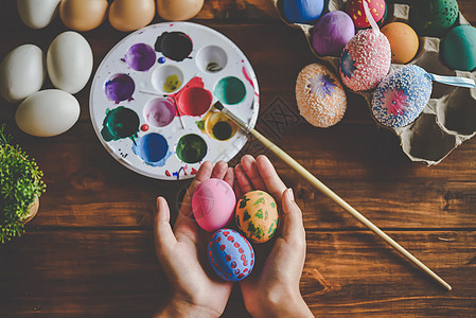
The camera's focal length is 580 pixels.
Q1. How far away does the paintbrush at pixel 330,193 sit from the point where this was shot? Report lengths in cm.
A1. 55.0 centimeters.

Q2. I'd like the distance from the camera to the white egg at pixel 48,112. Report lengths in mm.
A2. 529 millimeters.

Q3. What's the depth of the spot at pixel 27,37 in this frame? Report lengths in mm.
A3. 575 millimeters.

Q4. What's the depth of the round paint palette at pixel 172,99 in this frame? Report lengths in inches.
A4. 22.1 inches.

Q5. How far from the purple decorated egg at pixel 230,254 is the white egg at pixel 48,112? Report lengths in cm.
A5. 21.1 centimeters.

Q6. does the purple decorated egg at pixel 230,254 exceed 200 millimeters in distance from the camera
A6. Yes.

